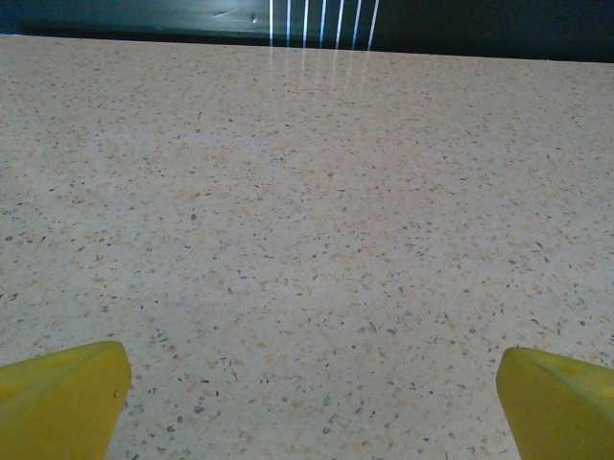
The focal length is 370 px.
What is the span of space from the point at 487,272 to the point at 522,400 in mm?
143

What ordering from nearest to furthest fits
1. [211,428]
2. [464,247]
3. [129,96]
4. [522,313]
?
[211,428]
[522,313]
[464,247]
[129,96]

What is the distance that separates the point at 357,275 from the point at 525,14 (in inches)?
15.57

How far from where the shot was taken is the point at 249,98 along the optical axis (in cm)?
32.1

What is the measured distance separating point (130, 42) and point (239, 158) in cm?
22.5

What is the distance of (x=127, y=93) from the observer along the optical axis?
0.315 metres

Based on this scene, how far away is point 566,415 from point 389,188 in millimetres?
198

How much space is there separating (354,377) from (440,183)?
0.506 ft

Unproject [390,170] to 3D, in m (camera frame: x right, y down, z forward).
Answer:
(0.060, -0.043, 0.268)

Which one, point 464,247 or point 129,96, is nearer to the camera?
point 464,247

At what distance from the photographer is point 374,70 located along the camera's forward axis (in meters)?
0.372

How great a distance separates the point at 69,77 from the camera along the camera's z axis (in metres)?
0.328

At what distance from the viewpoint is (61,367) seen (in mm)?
74

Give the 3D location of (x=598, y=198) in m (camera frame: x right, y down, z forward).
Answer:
(0.206, -0.022, 0.261)

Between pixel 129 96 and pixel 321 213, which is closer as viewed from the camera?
pixel 321 213

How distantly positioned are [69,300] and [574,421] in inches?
8.03

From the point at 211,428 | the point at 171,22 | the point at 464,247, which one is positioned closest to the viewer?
the point at 211,428

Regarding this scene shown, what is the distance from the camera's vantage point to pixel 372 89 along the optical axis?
0.345 meters

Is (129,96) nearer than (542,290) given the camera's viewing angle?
No

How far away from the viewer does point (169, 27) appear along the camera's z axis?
1.317 ft

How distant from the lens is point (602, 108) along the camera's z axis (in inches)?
13.82

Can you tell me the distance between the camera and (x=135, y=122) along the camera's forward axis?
288 millimetres

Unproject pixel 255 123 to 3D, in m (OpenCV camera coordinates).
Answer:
(-0.041, -0.085, 0.297)
